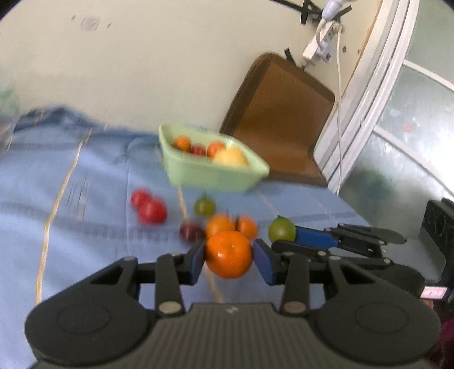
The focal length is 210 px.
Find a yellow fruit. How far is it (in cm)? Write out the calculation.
Pixel: (229, 156)
Edges: (214, 157), (245, 157)
Span in pixels = 245 - 214 = 31 px
Real span ≈ 4.9 cm
Depth = focal length · real span / span in pixels = 210 · 4.9 / 31 = 33.2 cm
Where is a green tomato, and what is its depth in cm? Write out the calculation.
Pixel: (204, 205)
Edges: (194, 204), (215, 207)
Span in pixels = √((215 - 194)² + (207 - 204)²) = 21 px
Real span ≈ 2.6 cm
Depth = focal length · real span / span in pixels = 210 · 2.6 / 21 = 26.0 cm
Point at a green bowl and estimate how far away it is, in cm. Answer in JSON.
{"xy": [191, 171], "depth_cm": 27.6}
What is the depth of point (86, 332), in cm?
3.8
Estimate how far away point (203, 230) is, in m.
0.214
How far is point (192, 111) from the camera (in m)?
0.425
